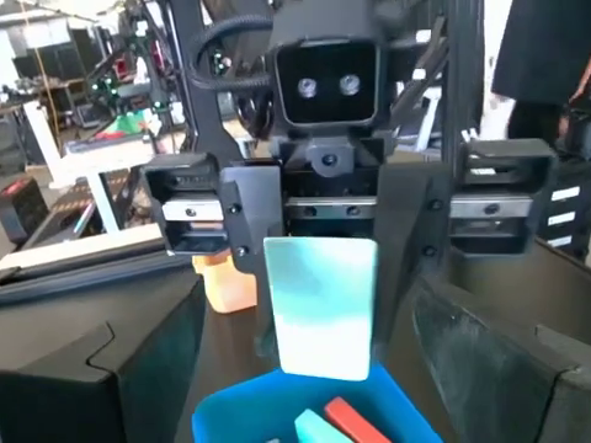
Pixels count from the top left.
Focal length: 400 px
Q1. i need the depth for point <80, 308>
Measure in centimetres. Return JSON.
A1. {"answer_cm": 49.8}

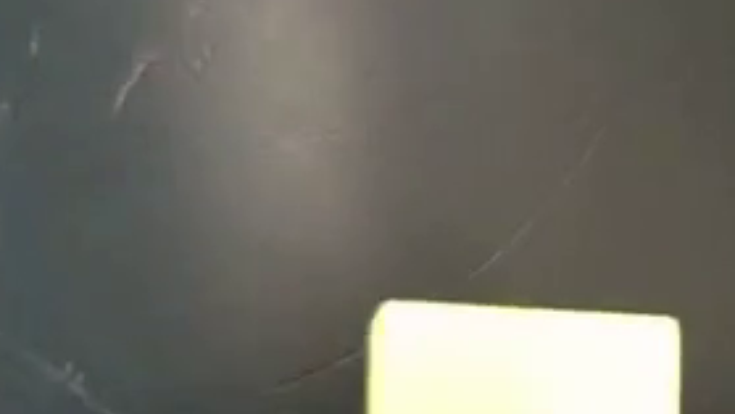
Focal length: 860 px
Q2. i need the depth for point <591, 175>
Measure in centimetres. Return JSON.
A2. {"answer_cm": 11.9}

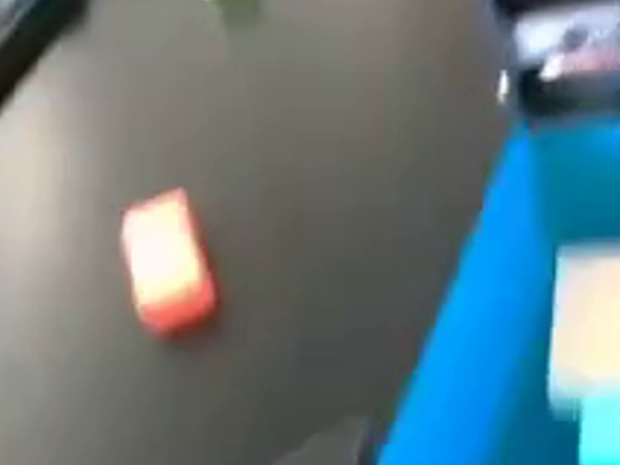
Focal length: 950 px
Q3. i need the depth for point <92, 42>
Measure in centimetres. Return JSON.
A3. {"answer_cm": 61.6}

